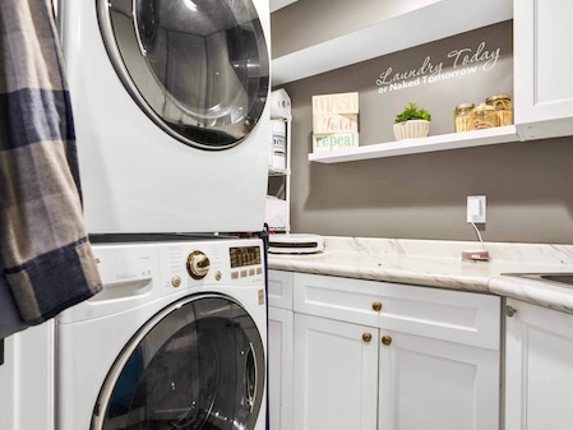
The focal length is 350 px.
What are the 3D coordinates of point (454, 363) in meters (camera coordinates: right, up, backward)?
(0.52, -0.46, -1.10)

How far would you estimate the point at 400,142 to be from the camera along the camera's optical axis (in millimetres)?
1712

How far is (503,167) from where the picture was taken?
165cm

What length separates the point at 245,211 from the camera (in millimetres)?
1076

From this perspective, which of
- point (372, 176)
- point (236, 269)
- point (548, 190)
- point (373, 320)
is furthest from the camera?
point (372, 176)

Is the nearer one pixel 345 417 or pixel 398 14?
pixel 345 417

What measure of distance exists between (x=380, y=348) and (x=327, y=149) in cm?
112

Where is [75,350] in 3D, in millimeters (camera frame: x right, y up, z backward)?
(-415, -265, -664)

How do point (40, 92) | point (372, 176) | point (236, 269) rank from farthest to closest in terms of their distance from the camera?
point (372, 176), point (236, 269), point (40, 92)

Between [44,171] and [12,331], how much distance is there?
183 millimetres

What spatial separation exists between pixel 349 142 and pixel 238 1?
1072 millimetres

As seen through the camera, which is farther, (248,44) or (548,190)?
(548,190)

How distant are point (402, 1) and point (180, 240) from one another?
1514 millimetres

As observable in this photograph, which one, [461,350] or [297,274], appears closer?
[461,350]

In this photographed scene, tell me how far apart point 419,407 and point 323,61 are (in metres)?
1.79

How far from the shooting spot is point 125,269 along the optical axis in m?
0.74

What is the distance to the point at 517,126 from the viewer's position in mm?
1377

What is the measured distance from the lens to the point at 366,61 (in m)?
2.04

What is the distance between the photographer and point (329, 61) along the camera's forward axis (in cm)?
206

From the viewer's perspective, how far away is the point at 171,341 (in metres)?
0.84

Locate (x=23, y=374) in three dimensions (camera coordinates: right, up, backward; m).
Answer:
(-0.48, -0.29, -0.61)

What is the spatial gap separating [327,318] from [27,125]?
117 cm

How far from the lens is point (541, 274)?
112 cm
